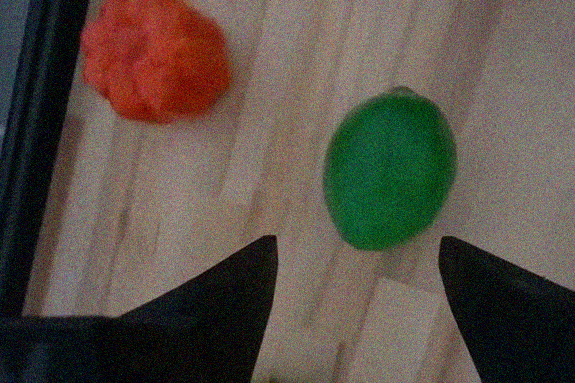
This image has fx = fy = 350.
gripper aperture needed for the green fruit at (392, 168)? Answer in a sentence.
My estimate is 7.2 cm.
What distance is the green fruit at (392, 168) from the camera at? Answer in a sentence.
The camera is 16.3 cm from the green fruit at (392, 168).
